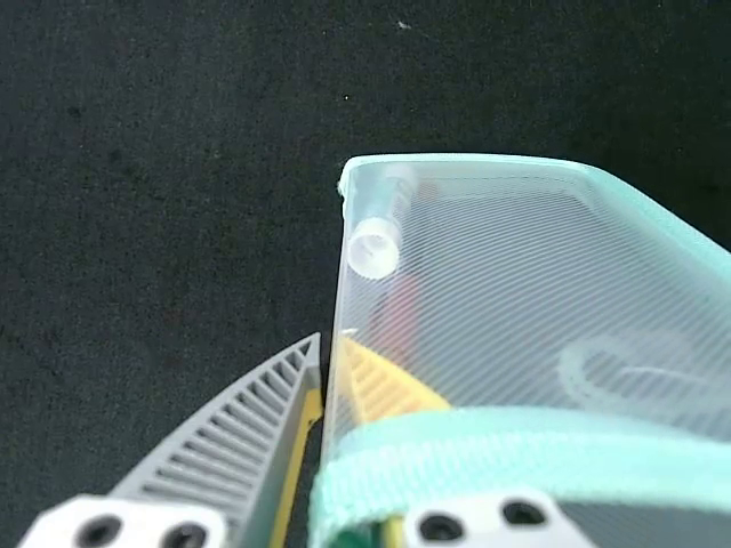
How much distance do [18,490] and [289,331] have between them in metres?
0.150

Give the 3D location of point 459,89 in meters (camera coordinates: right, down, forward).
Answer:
(0.047, -0.079, 0.232)

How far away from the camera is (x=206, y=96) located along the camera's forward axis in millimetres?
231

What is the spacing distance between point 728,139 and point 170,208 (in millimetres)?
255

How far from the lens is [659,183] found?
9.34 inches

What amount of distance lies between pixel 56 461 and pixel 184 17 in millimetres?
212

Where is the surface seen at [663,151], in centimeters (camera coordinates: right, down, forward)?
(14.0, -5.3, 23.6)

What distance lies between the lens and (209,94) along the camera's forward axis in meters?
0.231

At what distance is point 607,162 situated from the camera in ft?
0.769

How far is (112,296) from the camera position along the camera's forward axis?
0.782 feet

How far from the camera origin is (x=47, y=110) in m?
0.231

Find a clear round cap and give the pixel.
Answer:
(376,244)

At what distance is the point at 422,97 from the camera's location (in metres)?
0.232

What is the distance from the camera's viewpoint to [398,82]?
232mm

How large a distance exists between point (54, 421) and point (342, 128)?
191 millimetres
